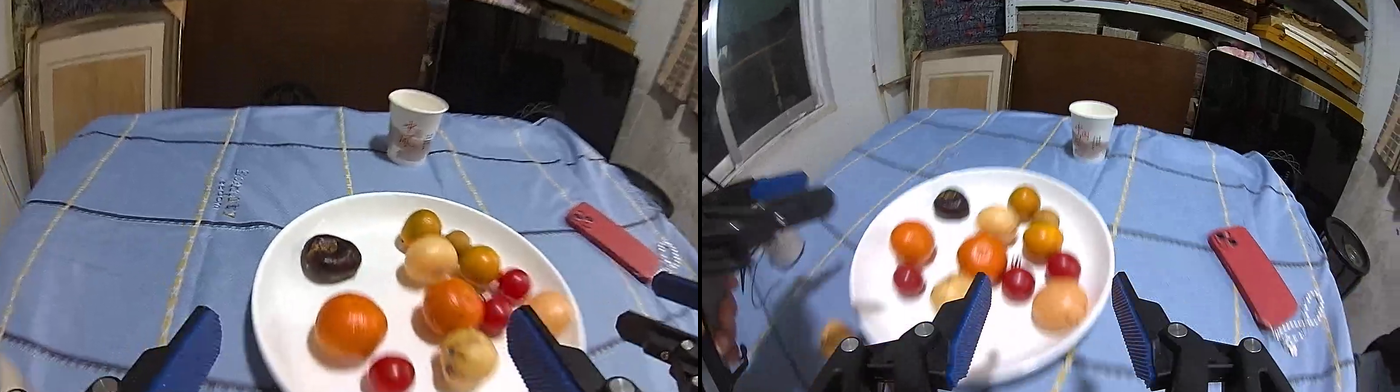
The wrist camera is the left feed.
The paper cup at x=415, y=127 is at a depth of 439 mm.
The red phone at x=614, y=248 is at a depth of 389 mm.
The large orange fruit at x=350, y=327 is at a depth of 222 mm.
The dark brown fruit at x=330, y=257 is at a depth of 289 mm.
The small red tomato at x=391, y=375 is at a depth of 210 mm.
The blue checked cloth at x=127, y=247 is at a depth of 294 mm.
